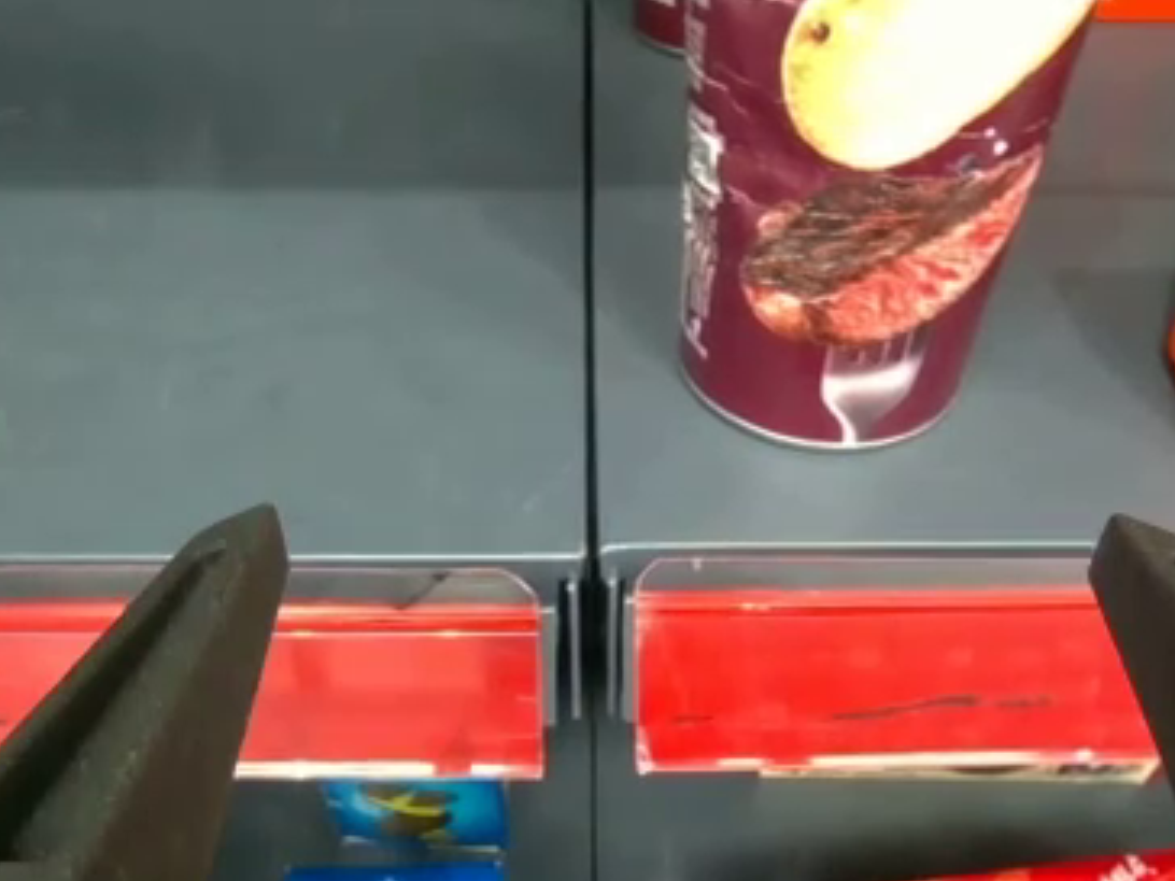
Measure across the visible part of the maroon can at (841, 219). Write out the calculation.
Actual size ≈ 6.3 cm
Endpoints: (684, 216), (1013, 223)
Size in the image = √((1013 − 684)² + (223 − 216)²) = 329 px
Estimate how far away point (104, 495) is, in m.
0.226
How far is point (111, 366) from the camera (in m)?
0.251
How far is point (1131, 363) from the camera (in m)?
0.253
